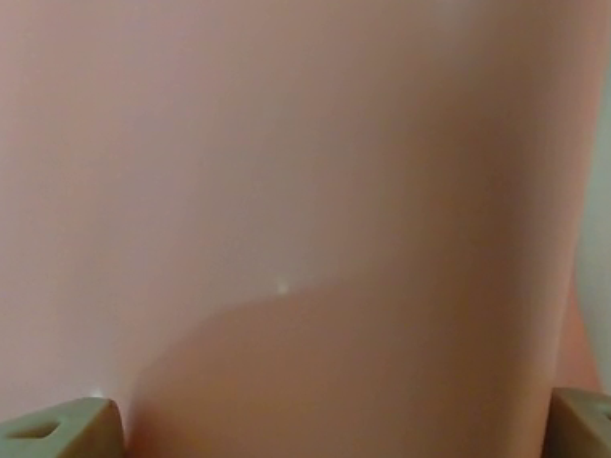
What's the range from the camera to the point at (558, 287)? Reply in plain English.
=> The distance from the camera to the point at (558, 287) is 10.1 centimetres.
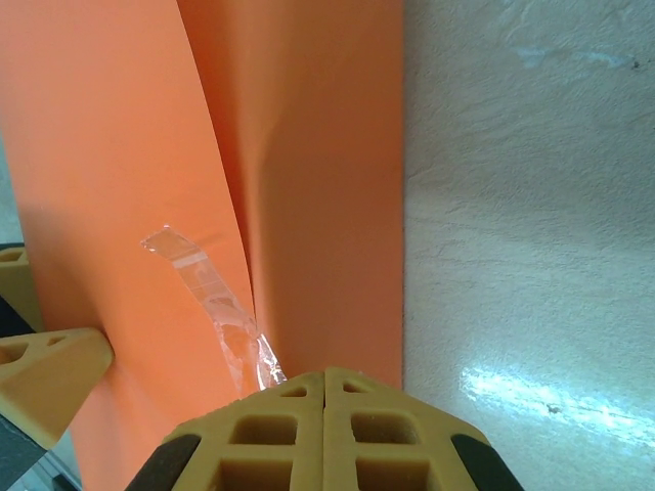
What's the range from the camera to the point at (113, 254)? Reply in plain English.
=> The distance from the camera to the point at (113, 254) is 13.5 centimetres.
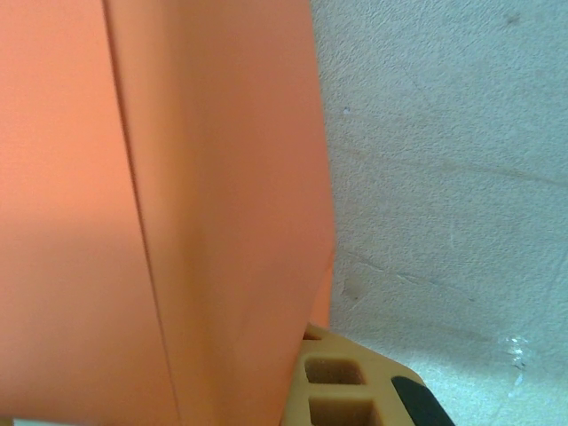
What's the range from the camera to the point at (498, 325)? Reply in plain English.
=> The distance from the camera to the point at (498, 325) is 9.2 centimetres.
